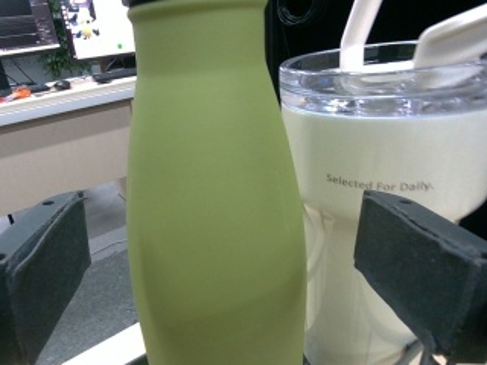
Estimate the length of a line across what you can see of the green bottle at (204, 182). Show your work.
Real size ≈ 5.2 cm
Opposite edges: (128, 182), (296, 182)
Size in the image = 296 - 128 = 168 px
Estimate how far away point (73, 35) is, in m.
1.57
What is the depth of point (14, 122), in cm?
120.5
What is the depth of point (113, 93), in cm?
135.3
